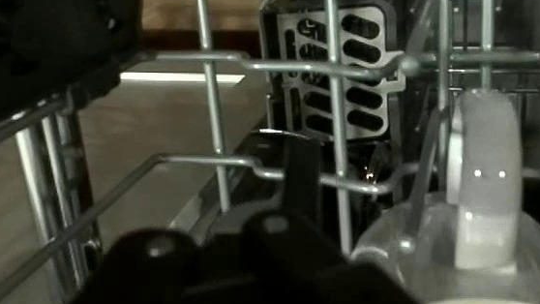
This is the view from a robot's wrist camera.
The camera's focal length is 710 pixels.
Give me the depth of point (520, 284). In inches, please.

The camera is 6.8 inches from point (520, 284).

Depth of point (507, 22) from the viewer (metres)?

0.631 metres.

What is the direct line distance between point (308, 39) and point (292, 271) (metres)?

~0.349 metres

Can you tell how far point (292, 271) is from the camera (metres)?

0.109 metres from the camera.

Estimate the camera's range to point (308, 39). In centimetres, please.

About 44.5 centimetres.

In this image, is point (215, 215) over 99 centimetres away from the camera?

no

